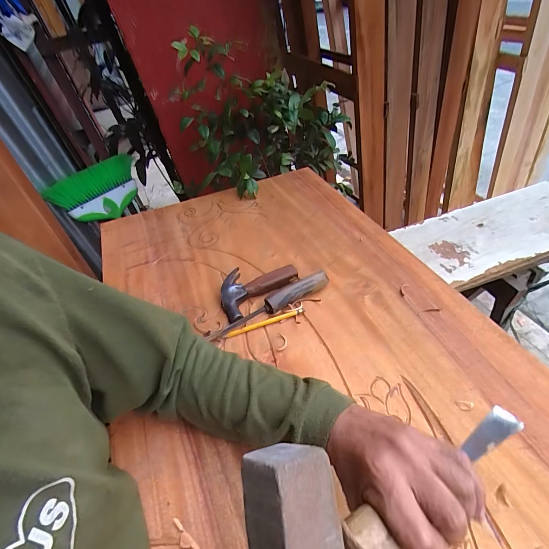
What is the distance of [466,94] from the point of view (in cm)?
112.1

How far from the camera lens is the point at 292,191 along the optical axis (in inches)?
32.41

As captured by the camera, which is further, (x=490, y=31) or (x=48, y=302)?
(x=490, y=31)

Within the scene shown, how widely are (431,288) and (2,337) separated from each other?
57.8cm

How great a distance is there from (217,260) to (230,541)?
45.1cm

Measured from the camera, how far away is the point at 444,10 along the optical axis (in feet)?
2.94

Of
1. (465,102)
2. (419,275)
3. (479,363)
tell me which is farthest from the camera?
(465,102)

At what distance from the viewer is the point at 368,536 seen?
0.22 m

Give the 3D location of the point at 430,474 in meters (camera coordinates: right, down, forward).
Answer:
(0.118, 0.152, 0.235)

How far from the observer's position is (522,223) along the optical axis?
678mm

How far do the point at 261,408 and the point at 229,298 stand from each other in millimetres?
238

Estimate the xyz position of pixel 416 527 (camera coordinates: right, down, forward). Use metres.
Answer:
(0.096, 0.172, 0.210)

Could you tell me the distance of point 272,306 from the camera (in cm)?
52.6

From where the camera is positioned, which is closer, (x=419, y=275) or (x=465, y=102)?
(x=419, y=275)

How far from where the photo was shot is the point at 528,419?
0.39 metres

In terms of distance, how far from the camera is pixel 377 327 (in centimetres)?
50.9

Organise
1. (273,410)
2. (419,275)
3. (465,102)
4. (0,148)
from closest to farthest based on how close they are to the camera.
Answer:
(273,410)
(419,275)
(0,148)
(465,102)

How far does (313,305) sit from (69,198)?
1031 millimetres

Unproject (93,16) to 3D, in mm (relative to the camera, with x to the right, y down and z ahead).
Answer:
(-539, -771, 924)

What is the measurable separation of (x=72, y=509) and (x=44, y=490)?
32 millimetres

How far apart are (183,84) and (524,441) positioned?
3.206 feet

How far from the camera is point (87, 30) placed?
100.7 cm

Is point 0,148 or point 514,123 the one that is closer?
point 0,148
